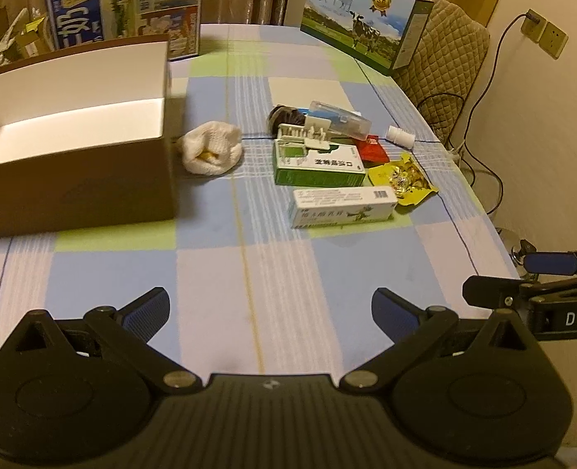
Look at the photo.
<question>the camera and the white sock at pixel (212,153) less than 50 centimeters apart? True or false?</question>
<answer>True.</answer>
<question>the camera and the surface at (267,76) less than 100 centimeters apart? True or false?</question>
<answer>True.</answer>
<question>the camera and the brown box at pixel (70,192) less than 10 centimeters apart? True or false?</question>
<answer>False.</answer>
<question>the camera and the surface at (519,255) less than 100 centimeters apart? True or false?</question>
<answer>True.</answer>
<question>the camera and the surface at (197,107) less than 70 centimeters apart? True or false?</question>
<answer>True.</answer>
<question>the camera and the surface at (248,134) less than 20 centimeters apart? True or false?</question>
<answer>False.</answer>
